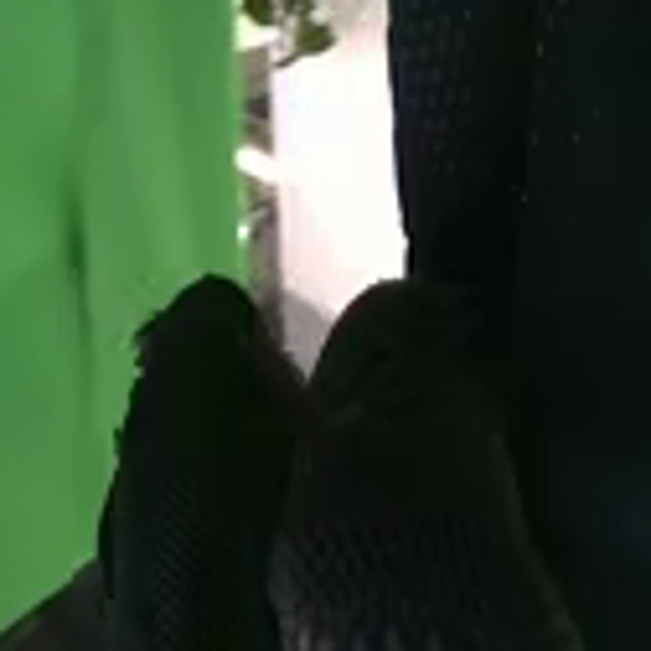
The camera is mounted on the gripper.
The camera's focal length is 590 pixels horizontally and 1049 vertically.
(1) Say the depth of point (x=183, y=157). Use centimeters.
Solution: I'd estimate 146.7 cm.
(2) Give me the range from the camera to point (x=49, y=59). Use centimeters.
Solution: 121.2 cm, roughly.
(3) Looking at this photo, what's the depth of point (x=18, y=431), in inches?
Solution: Its depth is about 49.2 in.
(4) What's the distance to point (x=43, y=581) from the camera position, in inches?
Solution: Estimated at 51.7 in.
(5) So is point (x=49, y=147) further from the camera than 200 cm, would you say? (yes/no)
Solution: No
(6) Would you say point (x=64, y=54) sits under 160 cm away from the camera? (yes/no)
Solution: Yes
